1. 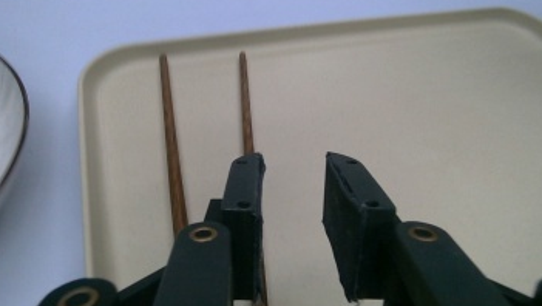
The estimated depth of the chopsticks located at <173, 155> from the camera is 17.2 cm.
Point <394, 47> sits 26.8 cm from the camera.
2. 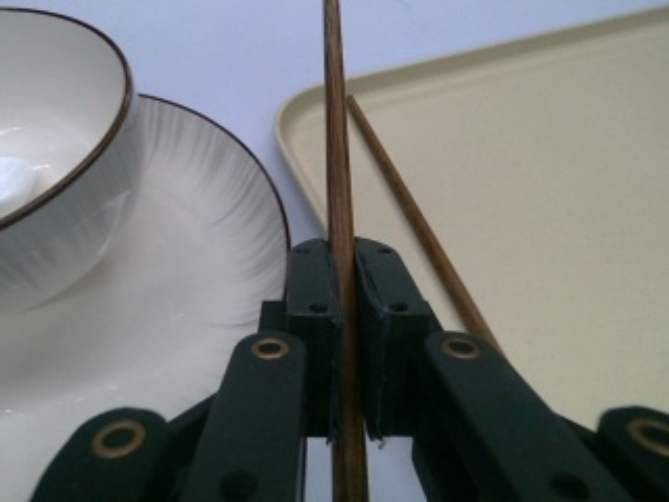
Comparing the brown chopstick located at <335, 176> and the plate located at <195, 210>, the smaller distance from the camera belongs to the brown chopstick.
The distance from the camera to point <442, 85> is 26.2 cm.
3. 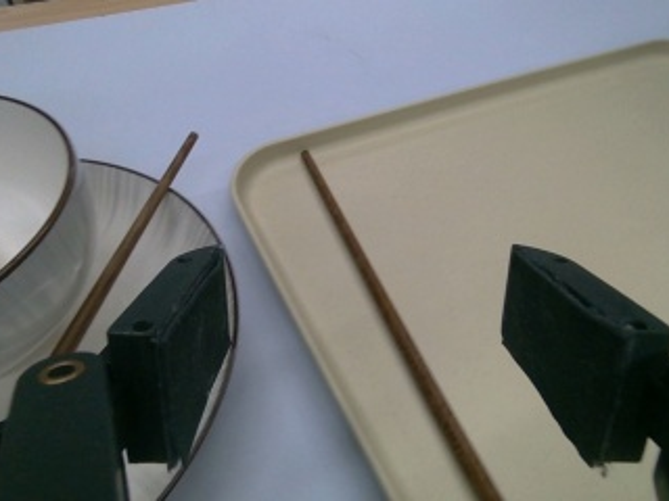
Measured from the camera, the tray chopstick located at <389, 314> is 19.5 cm away.
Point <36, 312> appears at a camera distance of 13.2 cm.
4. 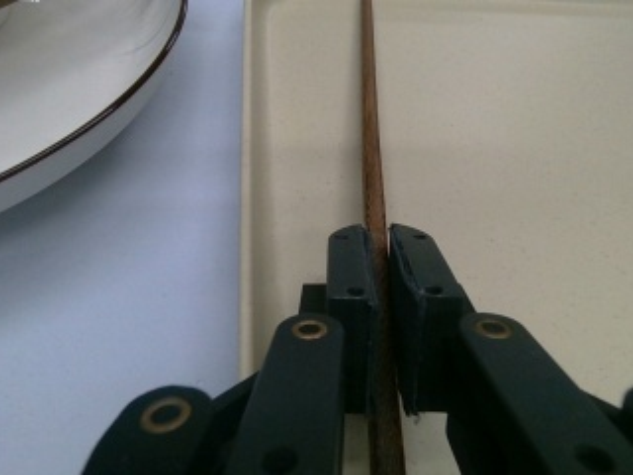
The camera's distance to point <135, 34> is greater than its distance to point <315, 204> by 2.4 cm.
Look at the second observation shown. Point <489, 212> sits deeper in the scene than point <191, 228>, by 2.8 cm.
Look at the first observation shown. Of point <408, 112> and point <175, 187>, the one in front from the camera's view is point <175, 187>.
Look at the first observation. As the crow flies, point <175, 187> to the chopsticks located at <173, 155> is 2.0 cm.
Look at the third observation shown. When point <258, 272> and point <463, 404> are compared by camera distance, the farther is point <258, 272>.
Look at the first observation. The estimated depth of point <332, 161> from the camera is 9.5 cm.
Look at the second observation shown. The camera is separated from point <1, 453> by 12.9 cm.
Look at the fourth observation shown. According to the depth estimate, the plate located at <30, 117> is 13.4 cm from the camera.
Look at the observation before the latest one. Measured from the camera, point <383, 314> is 19.6 cm away.
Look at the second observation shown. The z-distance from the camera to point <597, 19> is 29.7 cm.
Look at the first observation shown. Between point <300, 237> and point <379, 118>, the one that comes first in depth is point <300, 237>.
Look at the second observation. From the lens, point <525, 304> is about 18.3 cm away.
